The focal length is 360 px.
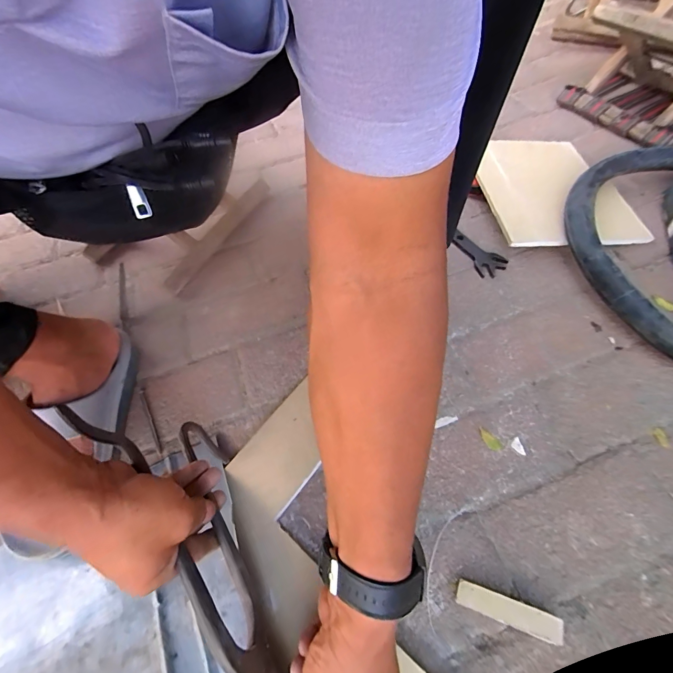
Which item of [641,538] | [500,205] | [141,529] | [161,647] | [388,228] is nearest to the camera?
[388,228]

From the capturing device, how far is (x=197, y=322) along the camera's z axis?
21.85 inches

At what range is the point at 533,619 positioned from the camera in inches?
12.76

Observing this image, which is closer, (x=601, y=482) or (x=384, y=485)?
(x=384, y=485)

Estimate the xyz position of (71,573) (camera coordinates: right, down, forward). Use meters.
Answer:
(-0.277, 0.249, 0.374)

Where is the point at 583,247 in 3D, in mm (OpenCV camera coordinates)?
(352, -126, 509)

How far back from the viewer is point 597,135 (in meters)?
0.734

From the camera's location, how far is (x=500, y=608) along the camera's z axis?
12.99 inches

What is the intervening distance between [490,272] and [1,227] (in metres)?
0.905

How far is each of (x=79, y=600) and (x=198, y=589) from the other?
0.186 m

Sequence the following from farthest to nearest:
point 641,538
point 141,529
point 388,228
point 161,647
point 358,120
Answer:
point 641,538 → point 161,647 → point 141,529 → point 388,228 → point 358,120

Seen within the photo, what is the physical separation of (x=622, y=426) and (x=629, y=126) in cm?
62.3

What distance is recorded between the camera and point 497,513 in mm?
383

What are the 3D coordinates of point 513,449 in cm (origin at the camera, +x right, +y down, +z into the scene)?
(20.8, 13.3, 41.9)

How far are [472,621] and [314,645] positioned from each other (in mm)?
178

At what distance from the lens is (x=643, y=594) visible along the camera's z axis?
1.125ft

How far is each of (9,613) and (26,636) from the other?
3.6cm

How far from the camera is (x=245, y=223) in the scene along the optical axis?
67.0 cm

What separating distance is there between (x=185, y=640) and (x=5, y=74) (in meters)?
0.426

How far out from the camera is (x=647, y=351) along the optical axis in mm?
471

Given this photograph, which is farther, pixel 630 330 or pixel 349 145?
pixel 630 330

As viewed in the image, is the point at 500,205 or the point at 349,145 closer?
the point at 349,145

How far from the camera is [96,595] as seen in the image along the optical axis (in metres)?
0.358
